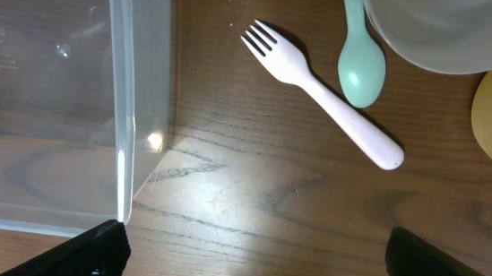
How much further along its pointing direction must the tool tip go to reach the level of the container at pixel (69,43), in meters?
0.164 meters.

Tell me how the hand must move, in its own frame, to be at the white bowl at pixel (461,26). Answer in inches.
Right 5.7 inches, up 2.4 inches, forward 5.7 inches.

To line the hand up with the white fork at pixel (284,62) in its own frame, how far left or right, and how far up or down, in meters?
Right 0.022 meters, up 0.036 meters.

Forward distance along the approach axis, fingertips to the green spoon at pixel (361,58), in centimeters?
14.1 centimeters.

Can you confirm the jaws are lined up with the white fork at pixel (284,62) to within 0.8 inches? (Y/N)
N.

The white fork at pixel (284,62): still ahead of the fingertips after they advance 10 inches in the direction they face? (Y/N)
N.

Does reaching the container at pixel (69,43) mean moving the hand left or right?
Left.

